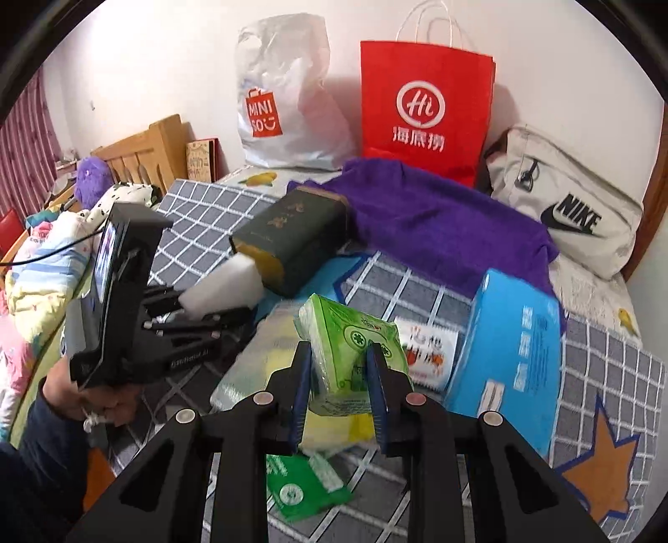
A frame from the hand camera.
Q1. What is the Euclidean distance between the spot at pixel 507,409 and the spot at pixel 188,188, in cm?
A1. around 57.9 cm

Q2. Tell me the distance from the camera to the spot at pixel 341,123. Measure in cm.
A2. around 43.1 cm

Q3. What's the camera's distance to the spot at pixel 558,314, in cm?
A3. around 17.3 cm

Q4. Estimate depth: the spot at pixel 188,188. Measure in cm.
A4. around 42.6 cm

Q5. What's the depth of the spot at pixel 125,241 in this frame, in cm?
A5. around 10.1 cm

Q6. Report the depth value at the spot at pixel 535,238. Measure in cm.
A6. around 30.3 cm

